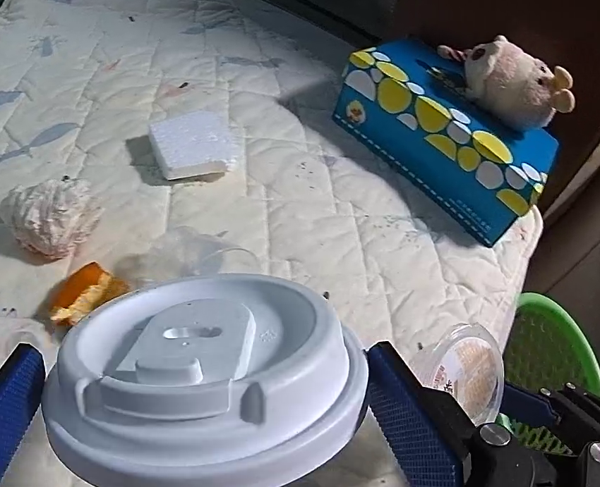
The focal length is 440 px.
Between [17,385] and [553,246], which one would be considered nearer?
[17,385]

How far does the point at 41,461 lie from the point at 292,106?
0.41 m

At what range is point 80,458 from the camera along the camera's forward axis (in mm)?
79

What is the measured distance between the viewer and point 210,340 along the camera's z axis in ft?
0.34

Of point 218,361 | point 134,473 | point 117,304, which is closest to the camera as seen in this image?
point 134,473

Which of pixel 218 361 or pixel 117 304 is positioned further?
pixel 117 304

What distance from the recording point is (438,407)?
9.1cm

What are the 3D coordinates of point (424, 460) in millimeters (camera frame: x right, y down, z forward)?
(30, 47, 85)

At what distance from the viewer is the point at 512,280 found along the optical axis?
0.40 metres

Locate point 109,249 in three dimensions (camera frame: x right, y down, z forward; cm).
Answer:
(-13.1, 0.5, 28.0)

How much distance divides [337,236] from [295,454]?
0.28m

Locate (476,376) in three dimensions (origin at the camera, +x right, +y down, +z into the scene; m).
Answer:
(0.097, 0.069, 0.211)

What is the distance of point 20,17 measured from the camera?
431mm

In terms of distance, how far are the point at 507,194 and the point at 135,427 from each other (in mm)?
368

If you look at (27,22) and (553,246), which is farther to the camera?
(553,246)

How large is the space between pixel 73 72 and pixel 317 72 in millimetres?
298

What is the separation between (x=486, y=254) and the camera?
401mm

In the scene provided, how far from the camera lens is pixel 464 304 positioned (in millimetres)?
356

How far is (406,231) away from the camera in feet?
1.27

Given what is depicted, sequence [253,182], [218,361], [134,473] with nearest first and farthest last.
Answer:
[134,473] < [218,361] < [253,182]

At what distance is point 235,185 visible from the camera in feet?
1.17

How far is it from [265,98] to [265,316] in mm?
378

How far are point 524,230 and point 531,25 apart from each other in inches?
9.24
